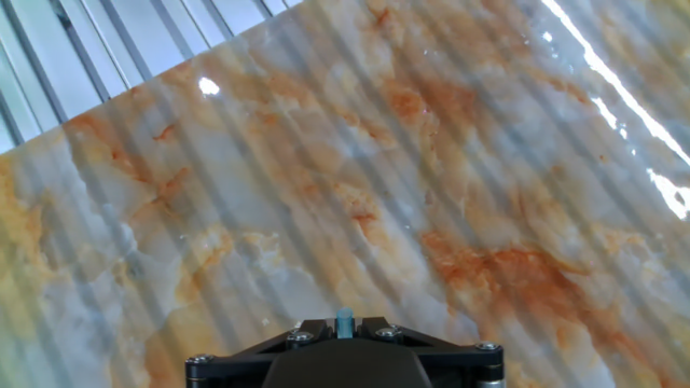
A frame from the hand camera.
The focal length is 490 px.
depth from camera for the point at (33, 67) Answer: approx. 434 millimetres
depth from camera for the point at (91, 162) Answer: approx. 408 millimetres
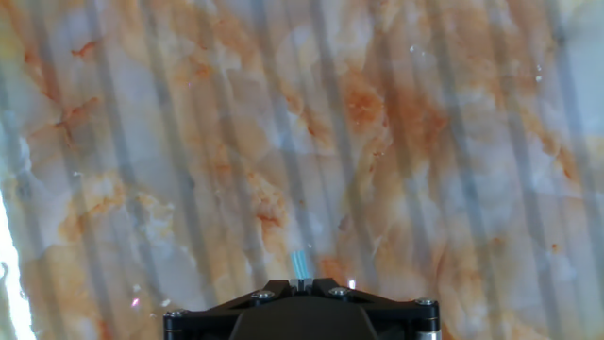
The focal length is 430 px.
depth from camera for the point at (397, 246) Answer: approx. 309 millimetres
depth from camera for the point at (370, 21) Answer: approx. 303 millimetres
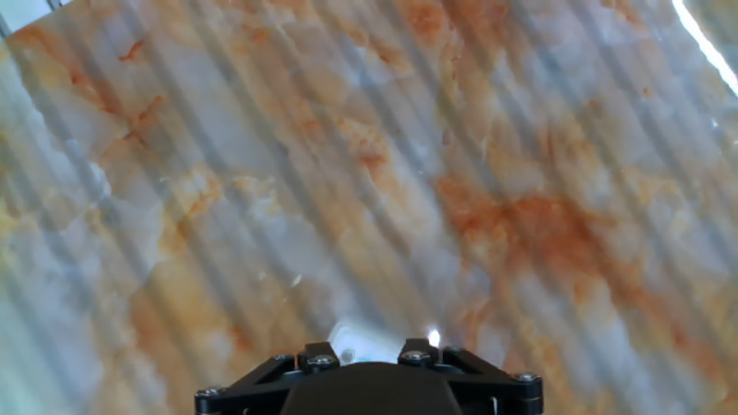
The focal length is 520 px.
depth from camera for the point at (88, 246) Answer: approx. 360 millimetres
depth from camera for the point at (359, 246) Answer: approx. 368 millimetres
